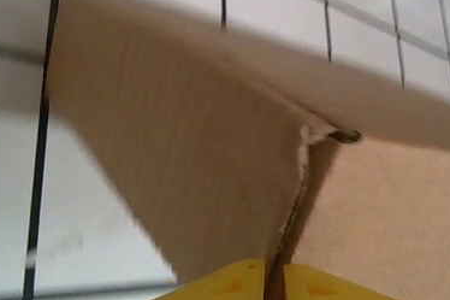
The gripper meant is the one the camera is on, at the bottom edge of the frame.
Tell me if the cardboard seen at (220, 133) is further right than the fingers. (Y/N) N
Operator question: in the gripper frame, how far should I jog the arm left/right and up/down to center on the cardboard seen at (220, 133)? 1.2 cm left, then 2.1 cm up
